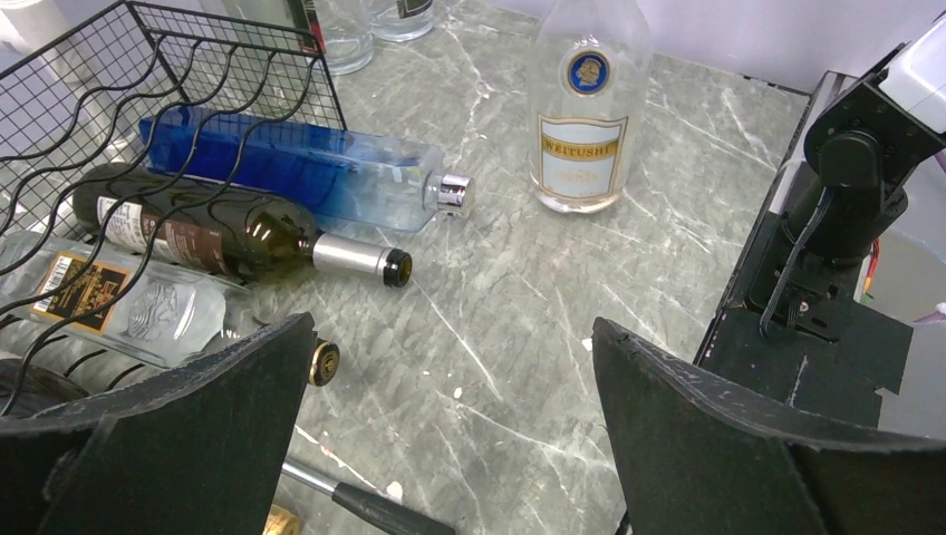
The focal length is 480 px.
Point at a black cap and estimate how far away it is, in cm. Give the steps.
Location: (398, 262)
Edges: (394, 287), (401, 250)
Apparent span = √((401 − 394)² + (287 − 250)²) = 38 px
Actual span ≈ 2.7 cm
Distance from the camera = focal length × actual span ÷ apparent span = 480 × 2.7 ÷ 38 = 34.1 cm
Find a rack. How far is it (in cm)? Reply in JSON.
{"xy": [148, 60], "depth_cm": 45.9}
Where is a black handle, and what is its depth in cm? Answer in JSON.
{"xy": [373, 507], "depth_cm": 29.7}
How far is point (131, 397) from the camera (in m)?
0.082
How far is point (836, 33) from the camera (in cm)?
54.3
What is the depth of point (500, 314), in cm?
38.9
